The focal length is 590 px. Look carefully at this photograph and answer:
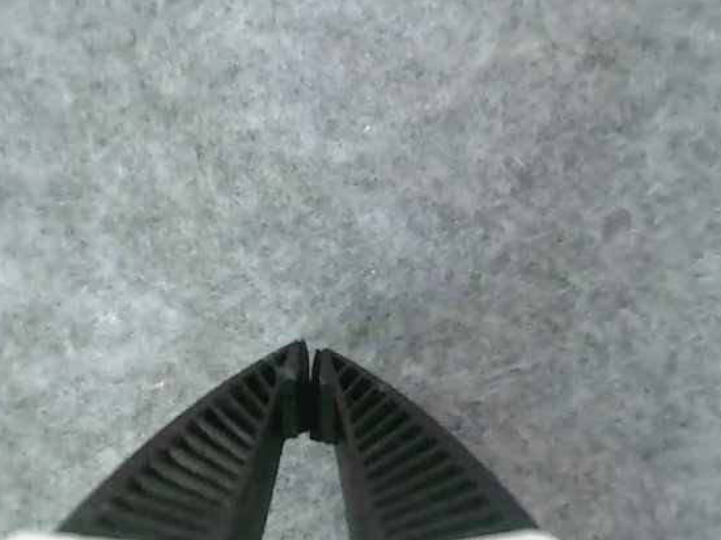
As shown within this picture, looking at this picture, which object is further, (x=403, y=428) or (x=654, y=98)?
(x=654, y=98)

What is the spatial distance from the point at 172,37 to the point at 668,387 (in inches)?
5.46

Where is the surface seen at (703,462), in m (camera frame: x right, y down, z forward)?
(0.074, 0.042, 0.129)

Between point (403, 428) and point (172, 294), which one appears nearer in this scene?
point (403, 428)

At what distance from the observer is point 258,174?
0.137 m

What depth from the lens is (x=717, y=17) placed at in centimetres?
13.5

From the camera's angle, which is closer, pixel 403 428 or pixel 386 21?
pixel 403 428

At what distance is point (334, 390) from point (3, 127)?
10.2 cm

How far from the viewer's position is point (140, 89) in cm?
14.0

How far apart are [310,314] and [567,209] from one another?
6.3 centimetres

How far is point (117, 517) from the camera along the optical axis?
0.269 feet

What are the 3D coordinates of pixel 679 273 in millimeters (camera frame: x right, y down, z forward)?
(71, 1, 132)

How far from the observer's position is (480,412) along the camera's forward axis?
13.1 cm

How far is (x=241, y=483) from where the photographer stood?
0.090m

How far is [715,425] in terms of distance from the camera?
0.423 feet

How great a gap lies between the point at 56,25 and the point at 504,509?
0.473 feet

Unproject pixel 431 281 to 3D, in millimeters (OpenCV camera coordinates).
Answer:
(16, 3, 134)

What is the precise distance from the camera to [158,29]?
0.141 metres

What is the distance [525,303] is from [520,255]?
0.43 inches

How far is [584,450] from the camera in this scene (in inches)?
5.11
